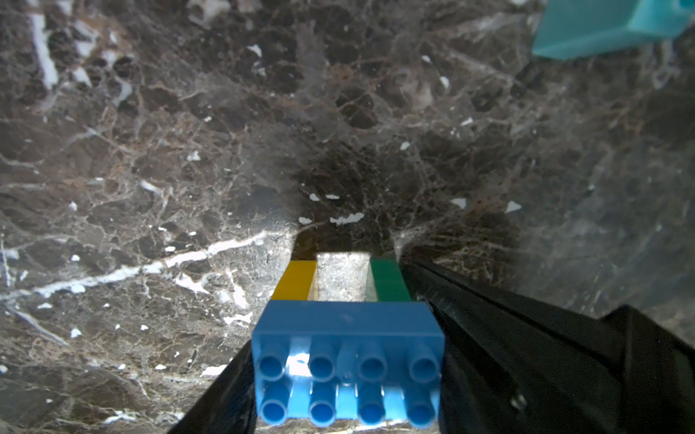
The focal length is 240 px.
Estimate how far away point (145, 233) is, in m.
0.13
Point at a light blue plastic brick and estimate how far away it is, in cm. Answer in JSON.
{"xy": [348, 360], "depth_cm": 7.9}
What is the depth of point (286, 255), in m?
0.14
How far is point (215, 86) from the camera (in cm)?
10.6
